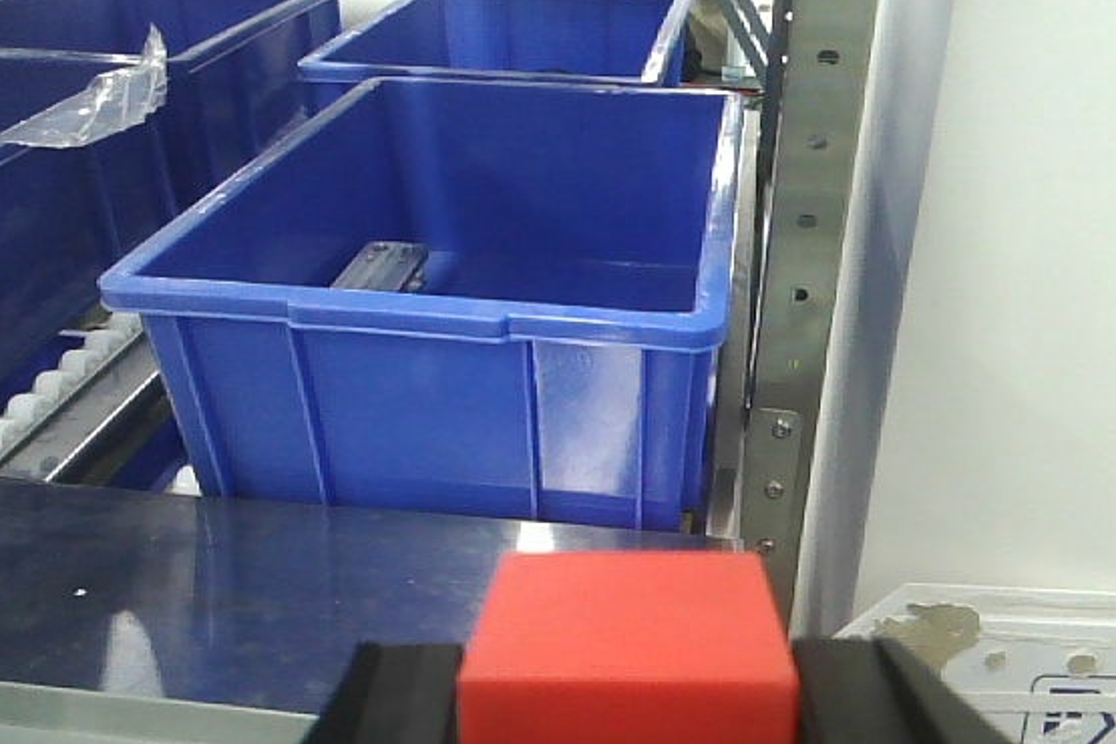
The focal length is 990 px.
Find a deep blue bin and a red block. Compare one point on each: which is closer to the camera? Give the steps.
Deep blue bin: pixel (537, 383), depth ≈ 56.6 cm
Red block: pixel (628, 678), depth ≈ 8.9 cm
Depths: 8.9 < 56.6
Closer: red block
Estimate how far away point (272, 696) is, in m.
0.46
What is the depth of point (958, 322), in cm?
76.0
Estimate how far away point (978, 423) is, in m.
0.79
